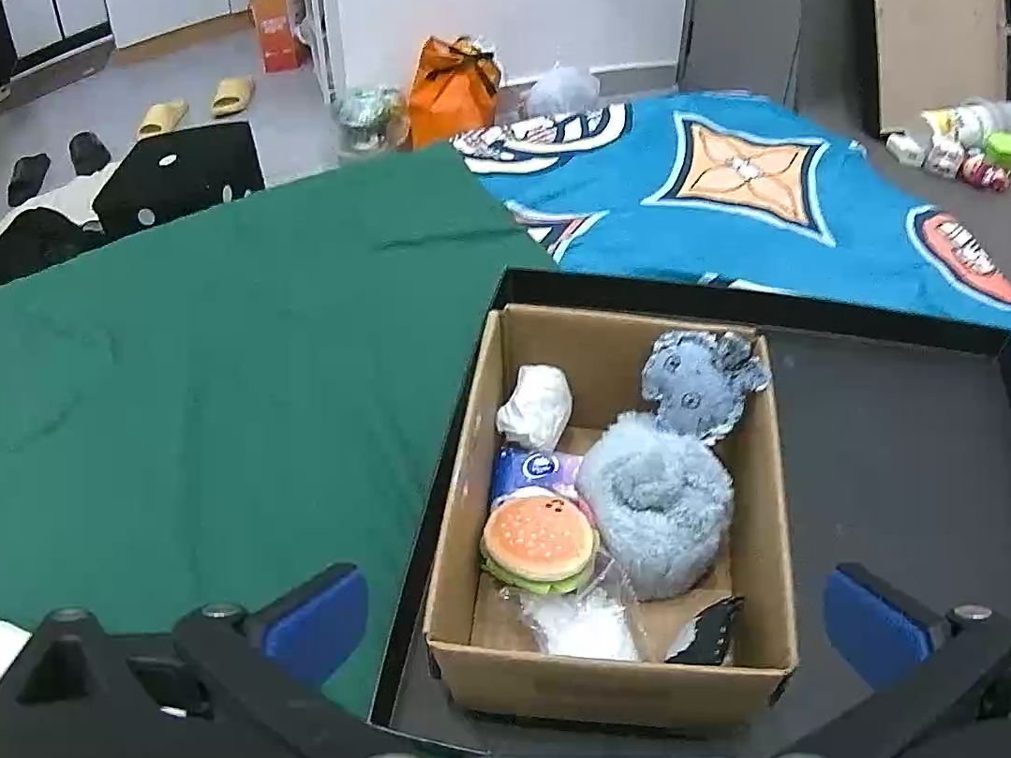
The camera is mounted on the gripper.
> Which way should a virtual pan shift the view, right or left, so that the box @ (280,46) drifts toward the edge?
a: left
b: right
b: right
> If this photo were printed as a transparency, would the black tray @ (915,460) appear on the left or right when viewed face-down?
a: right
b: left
b: left
